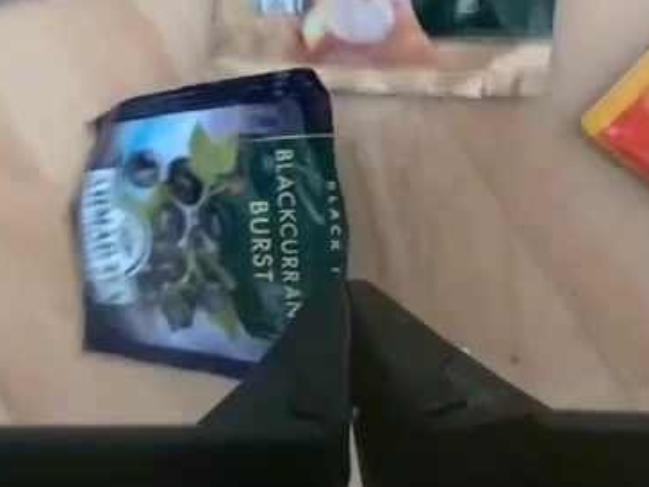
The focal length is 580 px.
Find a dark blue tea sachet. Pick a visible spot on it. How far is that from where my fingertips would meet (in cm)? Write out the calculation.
Where the fingertips would meet: pixel (346, 305), depth ≈ 10.9 cm
Dark blue tea sachet: pixel (211, 231), depth ≈ 13.2 cm
Forward = object depth - fingertip depth = 13.2 - 10.9 = 2.3 cm
Right of the fingertips ≈ -2.8 cm
Down from the fingertips ≈ -1.3 cm
Total distance = √(forward² + right² + down²) = √(2.3² + (-2.8)² + (-1.3)²) = 3.8 cm
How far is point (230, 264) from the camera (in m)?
0.131
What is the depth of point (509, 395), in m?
0.064
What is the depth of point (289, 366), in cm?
7.0
